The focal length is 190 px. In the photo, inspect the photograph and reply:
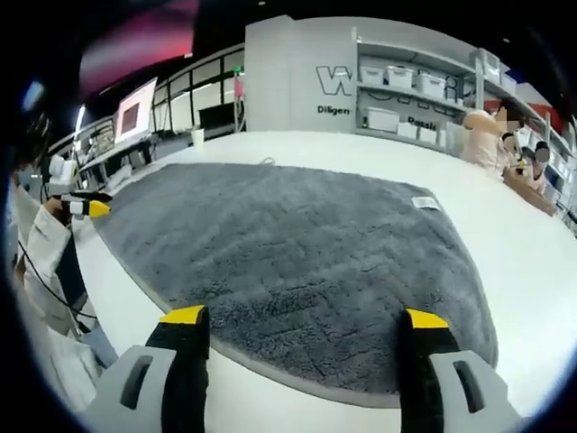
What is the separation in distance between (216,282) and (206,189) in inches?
8.43

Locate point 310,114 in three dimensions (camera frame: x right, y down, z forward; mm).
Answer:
(162, -1628, 2483)

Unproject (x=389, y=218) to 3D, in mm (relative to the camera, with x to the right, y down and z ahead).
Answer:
(110, -7, 214)

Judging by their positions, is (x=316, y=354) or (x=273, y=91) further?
(x=273, y=91)

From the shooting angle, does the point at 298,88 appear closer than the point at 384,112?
No

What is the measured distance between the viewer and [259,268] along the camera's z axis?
0.503 feet

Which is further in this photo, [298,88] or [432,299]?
[298,88]

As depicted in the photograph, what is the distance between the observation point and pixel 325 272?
14.8cm

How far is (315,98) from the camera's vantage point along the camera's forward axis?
2337 millimetres

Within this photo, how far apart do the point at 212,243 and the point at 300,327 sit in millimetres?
124

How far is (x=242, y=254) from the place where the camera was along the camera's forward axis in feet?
0.548

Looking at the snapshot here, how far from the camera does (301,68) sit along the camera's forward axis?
2.097 meters

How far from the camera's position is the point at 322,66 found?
2.018 meters

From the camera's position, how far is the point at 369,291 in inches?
5.12

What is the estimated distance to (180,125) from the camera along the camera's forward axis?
3.917 metres

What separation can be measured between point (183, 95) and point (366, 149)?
527.7 cm

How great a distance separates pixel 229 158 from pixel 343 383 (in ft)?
1.812
